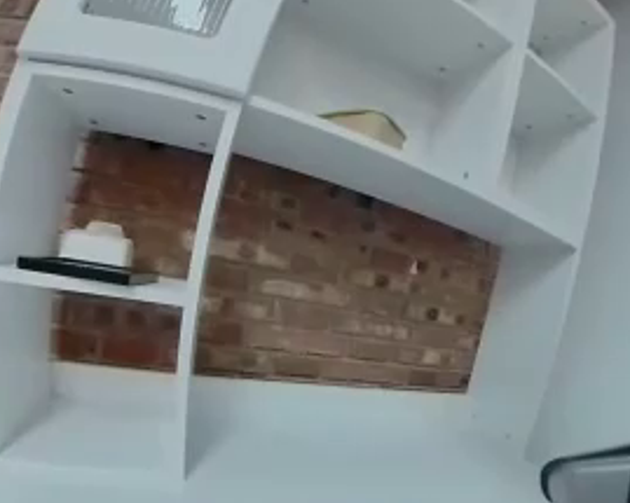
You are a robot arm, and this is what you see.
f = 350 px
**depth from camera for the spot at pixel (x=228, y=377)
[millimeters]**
689

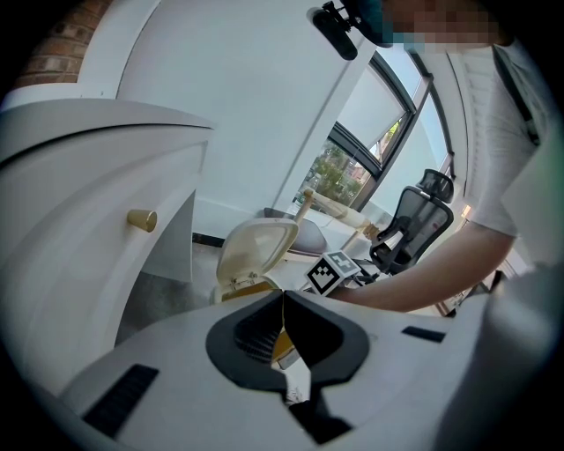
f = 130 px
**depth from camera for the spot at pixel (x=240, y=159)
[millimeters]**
622

